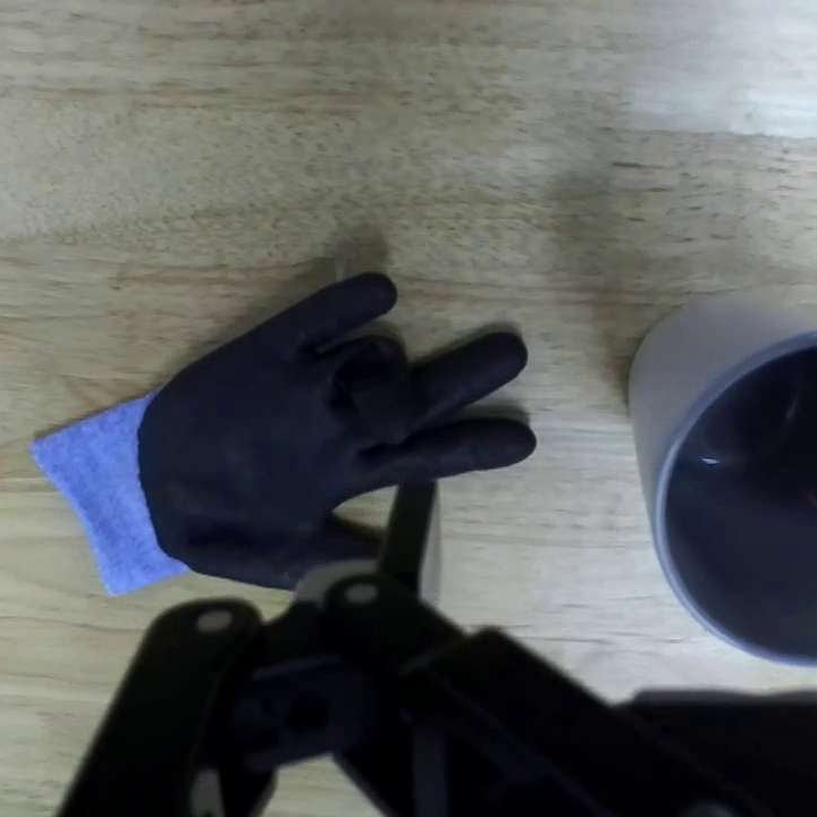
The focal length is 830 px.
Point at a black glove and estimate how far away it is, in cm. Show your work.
Pixel: (247, 465)
Edges: (155, 532), (510, 329)
Size in the image = √((510 - 155)² + (532 - 329)²) = 409 px
Physical size ≈ 15.9 cm
Depth = focal length · physical size / size in the image = 830 · 15.9 / 409 = 32.3 cm
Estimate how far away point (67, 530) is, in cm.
34.2
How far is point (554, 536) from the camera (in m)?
0.34
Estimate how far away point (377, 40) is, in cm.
28.9
